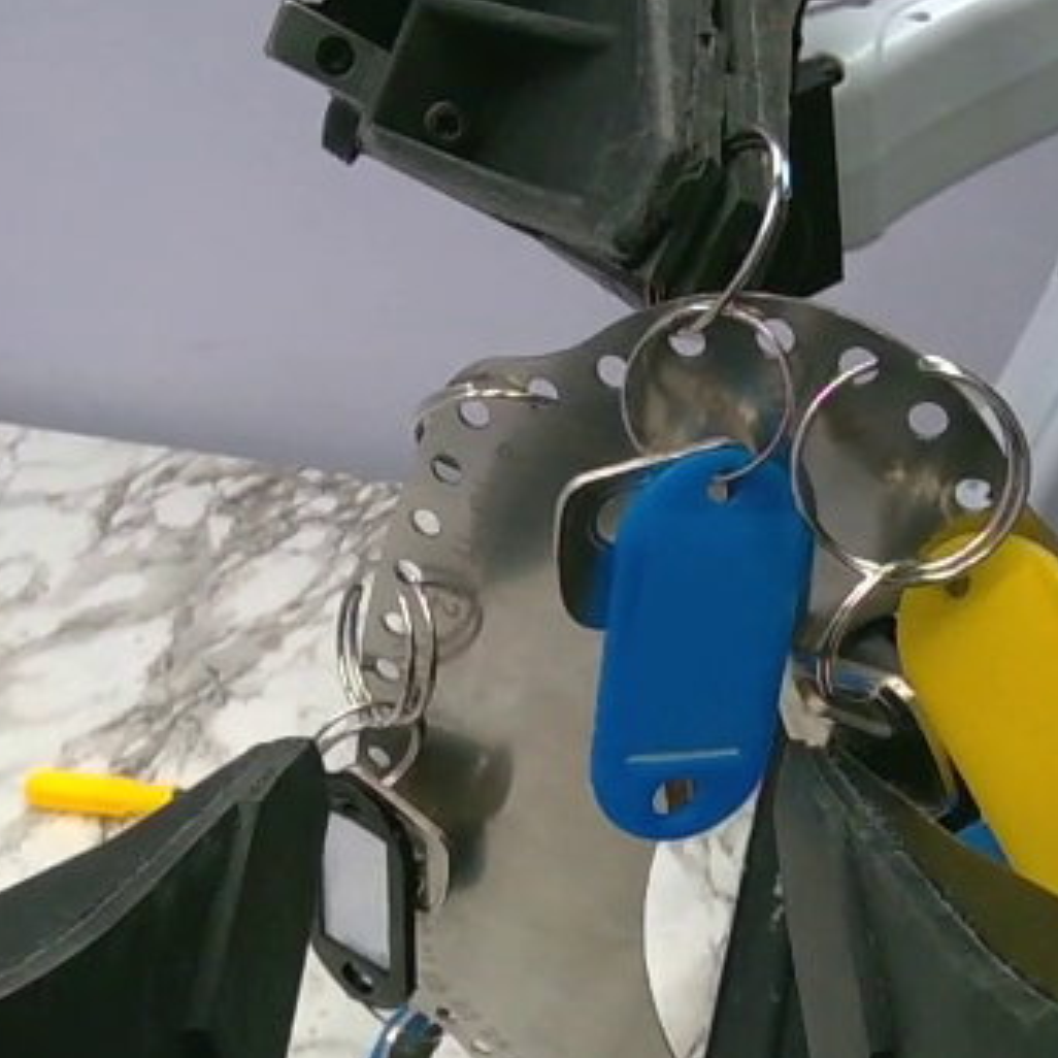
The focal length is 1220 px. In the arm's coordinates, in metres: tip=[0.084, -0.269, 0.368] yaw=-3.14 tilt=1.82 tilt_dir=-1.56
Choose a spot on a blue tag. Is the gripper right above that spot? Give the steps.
Blue tag: at (706, 592)
Spot straight below the gripper: (550, 912)
Offset right in the picture ≈ 0.017 m
Offset up in the picture ≈ -0.004 m
Picture right, in the arm's axes = (cos(yaw), sin(yaw)) = (cos(-3.14), sin(-3.14)) = (-1.000, -0.002)
Picture up, in the arm's axes = (-sin(yaw), cos(yaw)) = (0.002, -1.000)
Move = offset right × picture right + offset up × picture up = 0.017 × (-1.000, -0.002) + (-0.004) × (0.002, -1.000) = (-0.017, 0.004) m
Goal = tip + move = (0.084, -0.269) + (-0.017, 0.004) = (0.067, -0.265) m
Length of the move = √((-0.017)² + 0.004²) = 0.017 m
Lined up (within 0.02 m)? 0.017 < 0.02, so yes
